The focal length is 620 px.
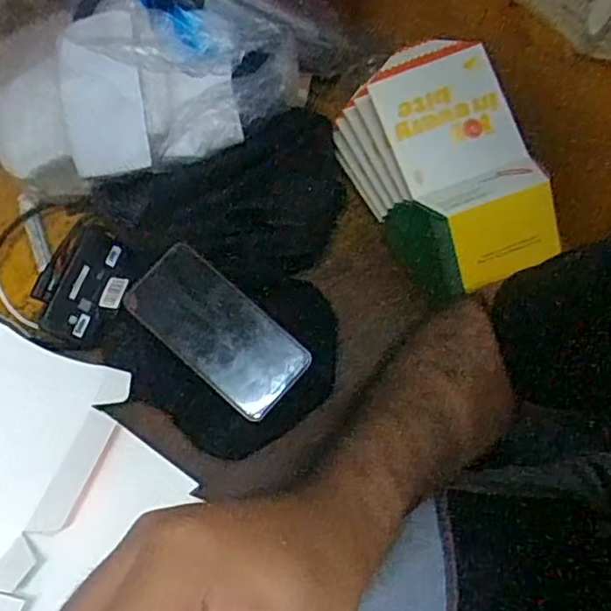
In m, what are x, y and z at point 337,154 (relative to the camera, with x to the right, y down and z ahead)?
(0.032, -0.149, 0.616)

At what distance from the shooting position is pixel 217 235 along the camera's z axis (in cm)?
58.9

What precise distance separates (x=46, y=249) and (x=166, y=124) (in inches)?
7.24

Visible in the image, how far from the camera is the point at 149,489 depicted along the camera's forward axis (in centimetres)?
50.4

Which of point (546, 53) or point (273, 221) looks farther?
point (273, 221)

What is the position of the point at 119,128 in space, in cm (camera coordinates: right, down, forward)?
(-15.4, -14.7, 51.6)

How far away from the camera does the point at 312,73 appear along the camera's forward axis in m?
0.668

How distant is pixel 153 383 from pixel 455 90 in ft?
1.193

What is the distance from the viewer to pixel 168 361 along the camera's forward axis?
538mm

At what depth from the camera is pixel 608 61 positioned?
0.469 meters

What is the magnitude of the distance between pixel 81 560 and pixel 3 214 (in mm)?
360

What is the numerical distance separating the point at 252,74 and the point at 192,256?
0.162 m

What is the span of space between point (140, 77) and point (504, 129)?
0.305 metres

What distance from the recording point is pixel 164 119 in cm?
51.9

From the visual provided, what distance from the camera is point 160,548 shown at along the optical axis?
214 millimetres

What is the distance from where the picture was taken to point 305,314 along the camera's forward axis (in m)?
0.589

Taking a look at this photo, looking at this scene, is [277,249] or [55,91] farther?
[277,249]

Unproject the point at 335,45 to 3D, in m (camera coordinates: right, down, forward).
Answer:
(0.032, -0.277, 0.662)

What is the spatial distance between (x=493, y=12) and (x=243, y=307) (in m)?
0.348

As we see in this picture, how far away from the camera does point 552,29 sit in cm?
50.5
